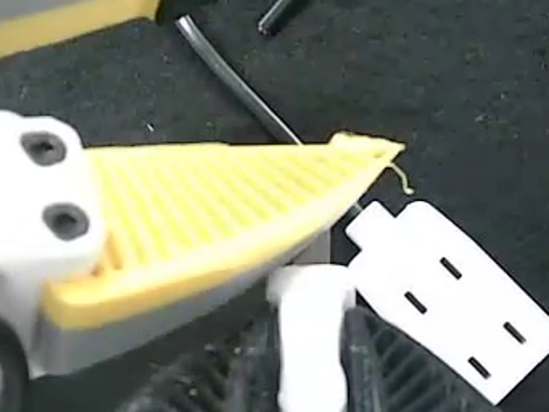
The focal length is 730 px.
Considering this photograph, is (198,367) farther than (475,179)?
No

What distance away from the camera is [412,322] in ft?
0.561

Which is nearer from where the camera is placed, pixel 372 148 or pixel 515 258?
pixel 372 148

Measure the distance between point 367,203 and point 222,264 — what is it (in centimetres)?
10.2

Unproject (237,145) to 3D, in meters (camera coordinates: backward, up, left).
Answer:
(-0.197, 0.016, 0.010)

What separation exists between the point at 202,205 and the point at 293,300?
0.095ft

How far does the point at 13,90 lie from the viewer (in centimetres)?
20.4

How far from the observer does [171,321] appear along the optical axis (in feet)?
0.328

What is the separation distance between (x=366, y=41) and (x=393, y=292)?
70 mm

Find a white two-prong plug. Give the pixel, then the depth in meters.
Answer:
[311,404], 0.114 meters

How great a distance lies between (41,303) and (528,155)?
0.143m

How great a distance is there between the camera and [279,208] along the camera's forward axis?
0.346 ft

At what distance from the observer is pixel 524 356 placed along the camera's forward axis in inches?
6.59

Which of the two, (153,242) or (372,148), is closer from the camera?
(153,242)

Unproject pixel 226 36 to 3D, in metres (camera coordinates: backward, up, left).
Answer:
(-0.200, 0.045, 0.013)

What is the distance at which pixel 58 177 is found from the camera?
86 mm

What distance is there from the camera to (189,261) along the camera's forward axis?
9.4cm

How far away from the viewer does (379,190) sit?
19.3cm

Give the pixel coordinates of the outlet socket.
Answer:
(453,298)
